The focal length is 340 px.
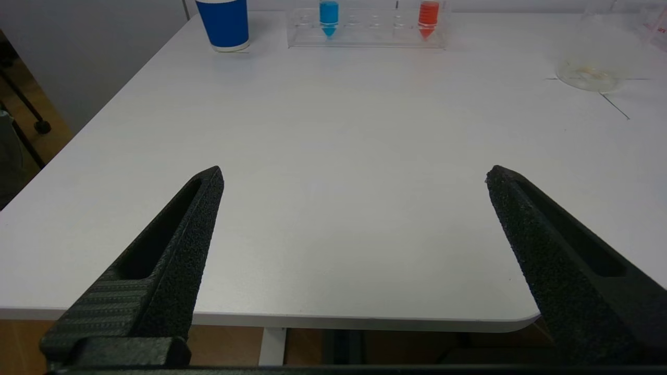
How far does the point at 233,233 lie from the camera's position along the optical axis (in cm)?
26.4

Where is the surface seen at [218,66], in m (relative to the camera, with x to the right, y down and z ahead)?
(-0.161, -0.170, 0.482)

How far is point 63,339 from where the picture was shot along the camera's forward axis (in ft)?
0.200

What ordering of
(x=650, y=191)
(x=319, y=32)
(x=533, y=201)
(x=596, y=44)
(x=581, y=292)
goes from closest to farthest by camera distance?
(x=581, y=292) < (x=533, y=201) < (x=650, y=191) < (x=596, y=44) < (x=319, y=32)

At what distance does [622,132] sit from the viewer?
35.5cm

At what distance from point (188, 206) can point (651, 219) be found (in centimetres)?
34.6

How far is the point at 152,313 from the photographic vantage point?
0.232 ft

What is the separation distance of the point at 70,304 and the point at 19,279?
0.169 ft

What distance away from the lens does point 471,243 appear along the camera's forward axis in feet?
0.834

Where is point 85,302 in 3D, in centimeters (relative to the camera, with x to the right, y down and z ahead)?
(-5.0, 2.4, 6.8)

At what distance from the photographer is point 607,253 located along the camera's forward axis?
0.078 metres

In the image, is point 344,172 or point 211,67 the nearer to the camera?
point 344,172

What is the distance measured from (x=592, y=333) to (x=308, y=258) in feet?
0.631

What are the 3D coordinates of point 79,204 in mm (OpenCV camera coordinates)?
(-217, 17, 289)

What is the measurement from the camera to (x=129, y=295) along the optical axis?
0.229ft

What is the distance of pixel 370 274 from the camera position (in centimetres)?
23.7

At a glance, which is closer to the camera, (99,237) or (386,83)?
(99,237)

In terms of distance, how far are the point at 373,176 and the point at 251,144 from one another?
0.428 ft

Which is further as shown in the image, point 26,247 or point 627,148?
point 627,148

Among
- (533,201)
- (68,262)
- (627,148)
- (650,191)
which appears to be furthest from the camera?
(627,148)

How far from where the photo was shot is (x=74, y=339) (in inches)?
2.40

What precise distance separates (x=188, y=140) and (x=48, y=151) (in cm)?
175.2

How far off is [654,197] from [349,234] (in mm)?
265
